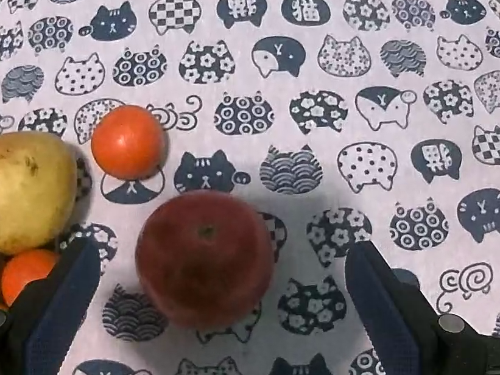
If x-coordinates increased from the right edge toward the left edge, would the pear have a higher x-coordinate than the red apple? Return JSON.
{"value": "yes"}

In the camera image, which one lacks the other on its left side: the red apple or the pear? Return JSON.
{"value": "the pear"}

